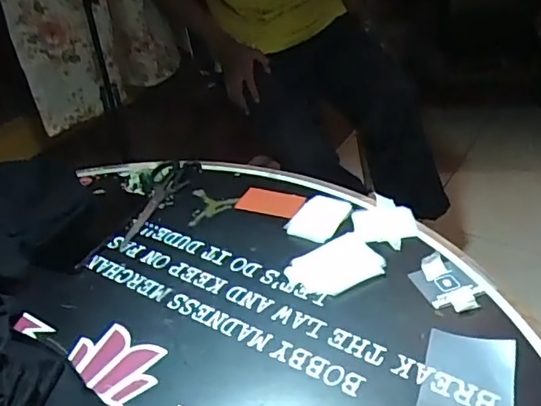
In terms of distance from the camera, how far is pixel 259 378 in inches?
20.42

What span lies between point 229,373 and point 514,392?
10.02 inches

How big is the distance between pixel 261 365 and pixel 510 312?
25.2 cm

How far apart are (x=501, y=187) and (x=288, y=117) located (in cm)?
73.9

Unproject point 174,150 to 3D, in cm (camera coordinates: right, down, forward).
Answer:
(-29.4, -16.2, 168.3)

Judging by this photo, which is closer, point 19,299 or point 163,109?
point 19,299

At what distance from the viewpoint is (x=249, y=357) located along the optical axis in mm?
540

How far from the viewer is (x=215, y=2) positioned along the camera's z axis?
4.556ft

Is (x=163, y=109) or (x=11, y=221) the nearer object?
(x=11, y=221)

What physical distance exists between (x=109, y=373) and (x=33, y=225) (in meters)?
0.279

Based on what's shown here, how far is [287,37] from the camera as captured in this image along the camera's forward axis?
146.0 centimetres

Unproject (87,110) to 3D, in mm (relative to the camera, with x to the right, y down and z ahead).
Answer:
(-383, -193, 1153)

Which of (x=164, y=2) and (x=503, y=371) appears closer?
(x=503, y=371)

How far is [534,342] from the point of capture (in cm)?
51.3

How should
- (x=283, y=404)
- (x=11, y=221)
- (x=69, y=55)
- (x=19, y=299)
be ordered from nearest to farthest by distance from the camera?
(x=283, y=404)
(x=19, y=299)
(x=11, y=221)
(x=69, y=55)

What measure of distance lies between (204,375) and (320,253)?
20.2 centimetres

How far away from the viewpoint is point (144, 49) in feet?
4.125

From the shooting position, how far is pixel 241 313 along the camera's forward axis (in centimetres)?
58.6

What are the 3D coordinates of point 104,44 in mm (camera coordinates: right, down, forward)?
(-351, -333, 1163)

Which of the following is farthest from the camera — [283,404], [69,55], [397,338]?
[69,55]

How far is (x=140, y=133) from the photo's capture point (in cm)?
162.6

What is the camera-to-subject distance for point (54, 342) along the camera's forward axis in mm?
590

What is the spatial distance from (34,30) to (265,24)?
57.7 centimetres
